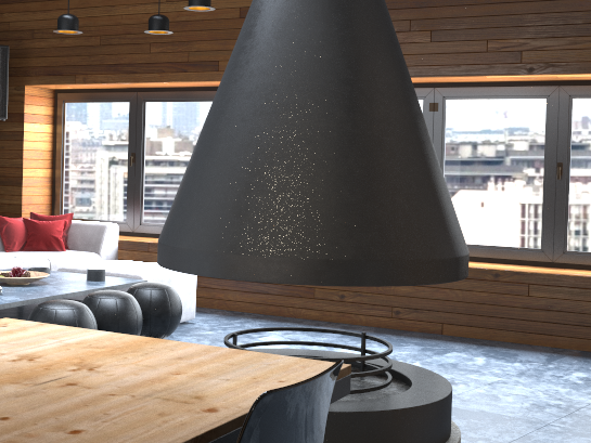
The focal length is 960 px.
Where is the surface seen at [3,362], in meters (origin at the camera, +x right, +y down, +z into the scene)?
(-0.74, 0.36, 2.39)

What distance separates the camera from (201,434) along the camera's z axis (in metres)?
1.84

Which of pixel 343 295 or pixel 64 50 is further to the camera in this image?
pixel 64 50

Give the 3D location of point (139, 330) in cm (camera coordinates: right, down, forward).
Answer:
(-93, 66, 571)

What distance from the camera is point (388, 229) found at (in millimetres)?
3288

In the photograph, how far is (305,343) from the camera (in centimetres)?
414

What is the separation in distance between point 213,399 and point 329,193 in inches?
50.4

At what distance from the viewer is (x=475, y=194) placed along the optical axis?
25.6ft

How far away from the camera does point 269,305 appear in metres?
8.06

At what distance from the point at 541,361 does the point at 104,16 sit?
483cm

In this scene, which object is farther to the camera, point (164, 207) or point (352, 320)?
point (164, 207)

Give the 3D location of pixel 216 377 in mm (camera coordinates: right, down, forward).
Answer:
(-193, 378, 2337)

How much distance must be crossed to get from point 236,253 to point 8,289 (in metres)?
3.02

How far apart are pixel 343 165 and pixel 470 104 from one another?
4.71m

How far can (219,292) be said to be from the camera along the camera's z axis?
27.1 ft

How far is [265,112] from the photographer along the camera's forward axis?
11.1 ft

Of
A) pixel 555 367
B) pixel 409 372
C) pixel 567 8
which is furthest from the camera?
pixel 567 8

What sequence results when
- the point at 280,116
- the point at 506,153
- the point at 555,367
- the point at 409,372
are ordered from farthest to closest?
the point at 506,153
the point at 555,367
the point at 409,372
the point at 280,116

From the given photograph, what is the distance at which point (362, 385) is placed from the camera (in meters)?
3.85

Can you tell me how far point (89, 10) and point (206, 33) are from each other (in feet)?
4.21

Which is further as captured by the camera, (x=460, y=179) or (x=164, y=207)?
(x=164, y=207)

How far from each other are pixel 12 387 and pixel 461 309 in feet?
18.4

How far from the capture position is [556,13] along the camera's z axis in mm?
7034
